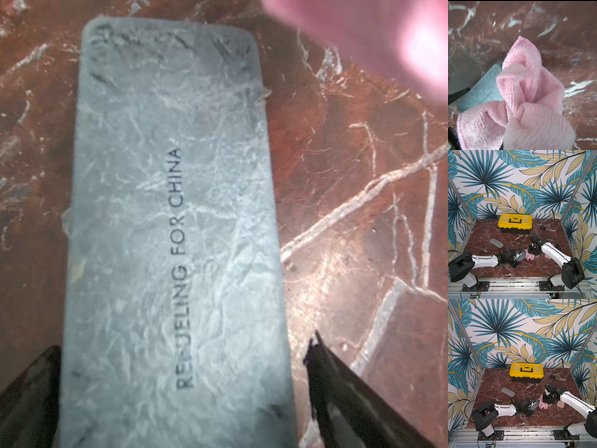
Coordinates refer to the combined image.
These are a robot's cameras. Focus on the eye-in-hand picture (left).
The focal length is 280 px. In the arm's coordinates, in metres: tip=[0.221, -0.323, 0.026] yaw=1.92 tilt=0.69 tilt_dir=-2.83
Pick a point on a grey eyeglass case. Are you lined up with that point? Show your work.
Grey eyeglass case: at (175, 211)
Where the gripper would land if lowered straight down: (185, 355)
Gap right in the picture ~ -0.003 m
Gap up in the picture ~ 0.044 m
Picture right, in the arm's axes = (cos(yaw), sin(yaw)) = (cos(1.92), sin(1.92)) = (-0.342, 0.940)
Picture up, in the arm's axes = (-sin(yaw), cos(yaw)) = (-0.940, -0.342)
Move = gap right * picture right + gap up * picture up = -0.003 * (-0.342, 0.940) + 0.044 * (-0.940, -0.342) = (-0.040, -0.018) m
Goal = tip + move = (0.221, -0.323) + (-0.040, -0.018) = (0.181, -0.341) m
Distance to move = sqrt((-0.040)**2 + (-0.018)**2) = 0.044 m
Lined up (within 0.02 m)? 0.044 >= 0.02, so no
